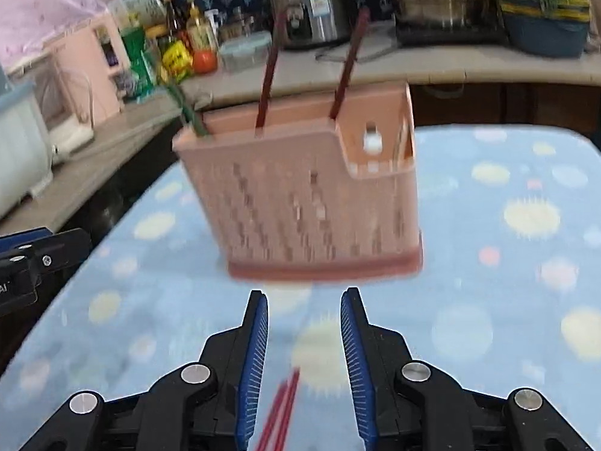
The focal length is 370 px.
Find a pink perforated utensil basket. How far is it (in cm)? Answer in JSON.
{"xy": [306, 198], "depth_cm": 27.7}
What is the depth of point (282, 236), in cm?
30.5
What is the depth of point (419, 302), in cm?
27.9
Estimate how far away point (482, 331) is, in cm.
24.1
